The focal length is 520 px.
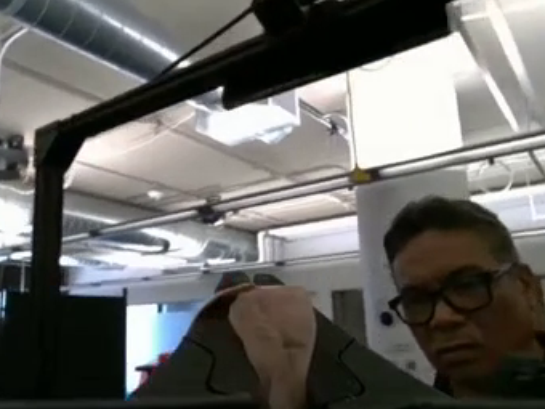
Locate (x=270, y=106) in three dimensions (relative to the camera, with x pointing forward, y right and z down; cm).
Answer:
(274.8, -2.2, -51.2)

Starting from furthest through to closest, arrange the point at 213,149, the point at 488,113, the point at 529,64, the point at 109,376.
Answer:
the point at 213,149, the point at 488,113, the point at 529,64, the point at 109,376

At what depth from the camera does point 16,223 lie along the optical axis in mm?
4443

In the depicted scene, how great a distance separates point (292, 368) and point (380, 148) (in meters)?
2.73

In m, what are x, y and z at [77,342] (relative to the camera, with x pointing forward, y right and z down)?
(2.579, -1.010, 0.715)

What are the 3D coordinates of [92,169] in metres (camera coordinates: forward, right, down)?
(4.393, -1.583, -0.308)

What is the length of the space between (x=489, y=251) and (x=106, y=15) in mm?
1762

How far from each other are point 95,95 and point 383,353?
91.87 inches

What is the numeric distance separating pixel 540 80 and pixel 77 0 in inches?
113.41

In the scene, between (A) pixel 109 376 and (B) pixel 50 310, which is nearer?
(B) pixel 50 310

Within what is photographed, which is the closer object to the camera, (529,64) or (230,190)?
(529,64)

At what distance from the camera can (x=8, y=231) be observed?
4499 millimetres

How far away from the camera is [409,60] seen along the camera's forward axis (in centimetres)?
288.1

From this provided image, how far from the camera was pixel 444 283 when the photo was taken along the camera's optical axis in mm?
768

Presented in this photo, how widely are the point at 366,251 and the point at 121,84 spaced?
1787mm

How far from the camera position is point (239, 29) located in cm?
274.5

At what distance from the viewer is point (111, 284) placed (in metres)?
5.48

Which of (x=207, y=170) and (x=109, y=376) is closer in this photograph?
(x=109, y=376)

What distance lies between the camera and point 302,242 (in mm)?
5732

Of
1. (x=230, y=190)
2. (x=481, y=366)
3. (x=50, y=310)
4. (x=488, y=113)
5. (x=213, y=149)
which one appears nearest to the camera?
(x=50, y=310)

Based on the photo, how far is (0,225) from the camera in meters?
4.38

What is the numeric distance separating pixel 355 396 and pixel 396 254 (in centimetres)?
78.9

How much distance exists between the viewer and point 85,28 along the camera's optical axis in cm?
196.6
